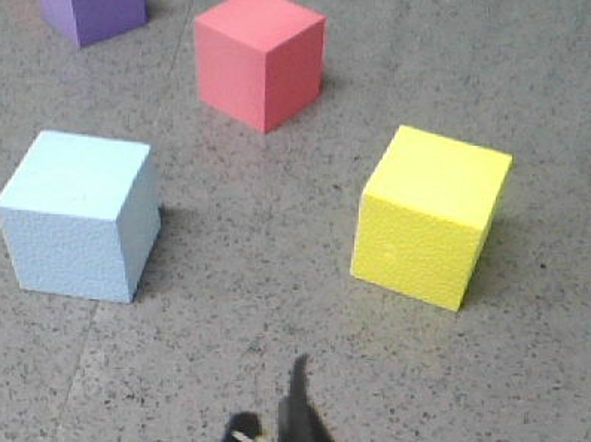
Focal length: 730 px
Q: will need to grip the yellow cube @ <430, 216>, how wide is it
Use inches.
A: 2.4 inches
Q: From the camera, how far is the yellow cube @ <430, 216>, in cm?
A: 34.6 centimeters
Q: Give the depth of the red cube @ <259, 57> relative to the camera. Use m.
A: 0.448 meters
